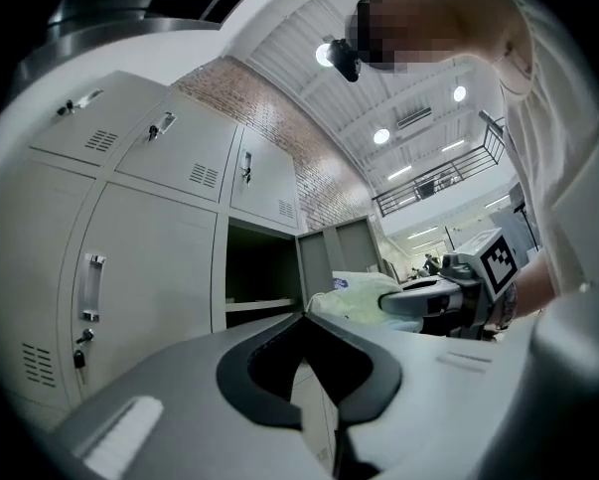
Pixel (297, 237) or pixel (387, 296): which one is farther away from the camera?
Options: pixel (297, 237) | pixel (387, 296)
pixel (297, 237)
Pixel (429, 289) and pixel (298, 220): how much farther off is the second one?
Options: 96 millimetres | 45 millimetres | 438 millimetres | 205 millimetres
438 millimetres
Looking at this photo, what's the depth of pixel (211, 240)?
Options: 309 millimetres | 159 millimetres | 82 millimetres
309 millimetres
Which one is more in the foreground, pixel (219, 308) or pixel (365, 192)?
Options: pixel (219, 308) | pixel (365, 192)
pixel (219, 308)
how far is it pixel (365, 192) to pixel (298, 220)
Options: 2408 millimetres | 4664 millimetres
4664 millimetres
